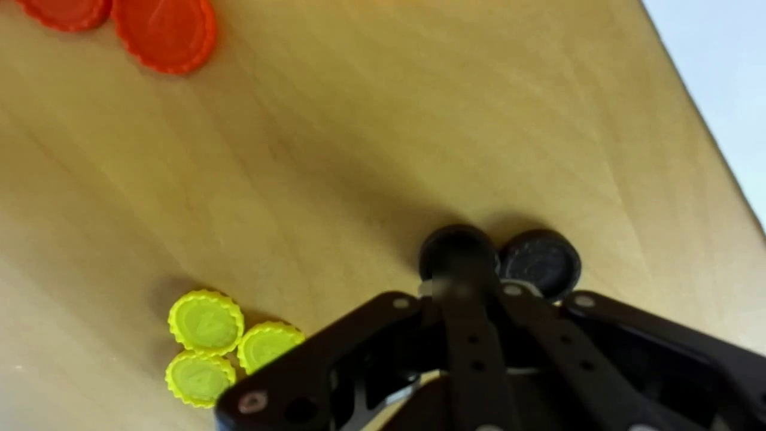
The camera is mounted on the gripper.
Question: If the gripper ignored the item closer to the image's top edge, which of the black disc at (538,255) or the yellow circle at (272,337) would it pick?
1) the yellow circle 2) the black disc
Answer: 1)

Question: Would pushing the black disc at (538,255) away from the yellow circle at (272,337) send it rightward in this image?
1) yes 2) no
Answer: 1)

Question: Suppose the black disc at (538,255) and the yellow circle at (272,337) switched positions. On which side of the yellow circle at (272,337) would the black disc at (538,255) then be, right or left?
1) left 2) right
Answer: 1)

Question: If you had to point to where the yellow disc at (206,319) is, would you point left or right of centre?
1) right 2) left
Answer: 2)

